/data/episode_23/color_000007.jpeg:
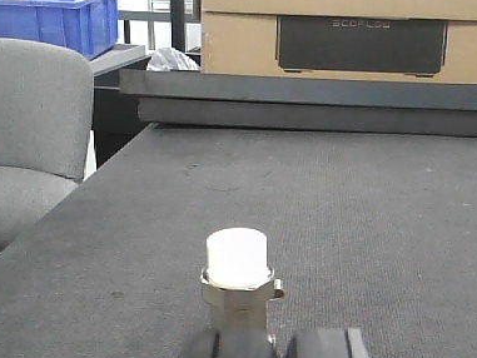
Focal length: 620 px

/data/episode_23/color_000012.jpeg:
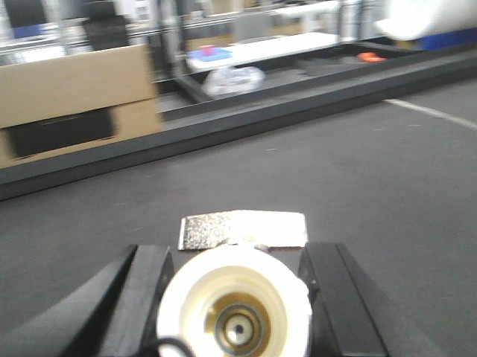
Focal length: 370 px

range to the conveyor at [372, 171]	81 cm
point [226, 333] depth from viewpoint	10 cm
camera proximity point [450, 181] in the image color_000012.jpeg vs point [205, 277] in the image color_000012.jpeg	Point [205, 277] in the image color_000012.jpeg
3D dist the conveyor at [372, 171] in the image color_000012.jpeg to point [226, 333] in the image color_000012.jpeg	77 cm
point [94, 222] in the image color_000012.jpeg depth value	75 cm
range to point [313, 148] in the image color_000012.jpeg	93 cm
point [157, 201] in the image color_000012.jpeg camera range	79 cm
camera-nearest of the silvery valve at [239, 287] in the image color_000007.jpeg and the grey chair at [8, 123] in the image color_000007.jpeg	The silvery valve
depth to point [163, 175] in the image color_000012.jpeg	89 cm
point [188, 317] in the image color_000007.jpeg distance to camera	43 cm
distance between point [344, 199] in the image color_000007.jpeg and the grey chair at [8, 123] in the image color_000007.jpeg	75 cm
